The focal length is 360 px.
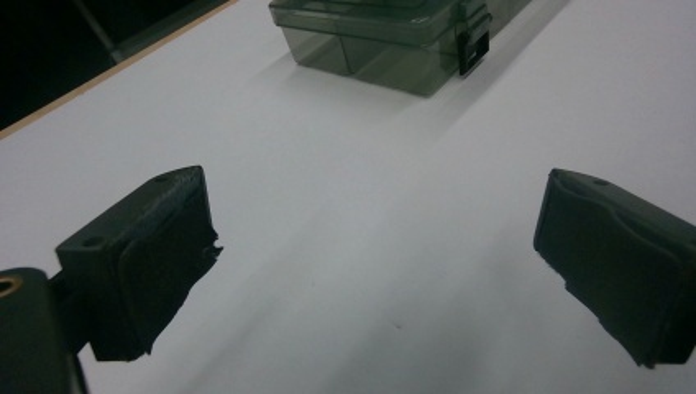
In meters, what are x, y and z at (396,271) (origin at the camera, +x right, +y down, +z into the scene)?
(0.019, 0.029, 0.139)

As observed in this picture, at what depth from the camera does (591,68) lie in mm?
193

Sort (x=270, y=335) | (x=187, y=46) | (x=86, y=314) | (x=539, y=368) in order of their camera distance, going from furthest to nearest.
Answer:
(x=187, y=46)
(x=270, y=335)
(x=539, y=368)
(x=86, y=314)

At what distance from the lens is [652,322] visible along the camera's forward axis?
0.064m

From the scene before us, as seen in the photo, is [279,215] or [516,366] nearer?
[516,366]

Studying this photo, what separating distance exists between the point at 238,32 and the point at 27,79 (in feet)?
4.357

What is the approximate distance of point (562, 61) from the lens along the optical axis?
0.203m

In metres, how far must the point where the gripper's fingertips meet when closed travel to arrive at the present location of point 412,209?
0.051

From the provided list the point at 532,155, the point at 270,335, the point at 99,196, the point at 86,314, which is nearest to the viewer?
the point at 86,314

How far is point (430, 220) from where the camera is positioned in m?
0.152

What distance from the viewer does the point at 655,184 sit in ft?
0.451

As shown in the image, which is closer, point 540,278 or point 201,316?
point 540,278

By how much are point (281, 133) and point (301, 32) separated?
7.8 centimetres

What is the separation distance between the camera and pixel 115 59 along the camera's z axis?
1.421 meters

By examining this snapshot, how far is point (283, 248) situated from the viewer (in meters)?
0.161

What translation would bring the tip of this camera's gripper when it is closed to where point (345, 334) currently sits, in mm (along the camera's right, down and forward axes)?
(-11, 47, 16)

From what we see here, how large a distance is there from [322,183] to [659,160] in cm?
14.6

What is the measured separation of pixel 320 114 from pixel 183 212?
0.159 metres

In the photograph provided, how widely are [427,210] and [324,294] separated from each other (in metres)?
0.057

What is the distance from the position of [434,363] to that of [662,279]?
0.071 meters

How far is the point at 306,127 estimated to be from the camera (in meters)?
0.223

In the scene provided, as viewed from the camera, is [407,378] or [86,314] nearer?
[86,314]

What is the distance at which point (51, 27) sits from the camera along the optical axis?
4.461 feet

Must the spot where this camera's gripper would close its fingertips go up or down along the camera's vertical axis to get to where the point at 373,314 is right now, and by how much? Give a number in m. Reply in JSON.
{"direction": "down", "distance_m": 0.041}

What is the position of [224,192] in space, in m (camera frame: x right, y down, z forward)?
(-0.069, -0.002, 0.198)

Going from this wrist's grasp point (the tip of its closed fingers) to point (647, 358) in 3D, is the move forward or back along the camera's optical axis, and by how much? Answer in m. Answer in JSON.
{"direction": "back", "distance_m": 0.046}

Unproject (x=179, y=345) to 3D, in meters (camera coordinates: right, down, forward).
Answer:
(-0.067, 0.059, 0.140)
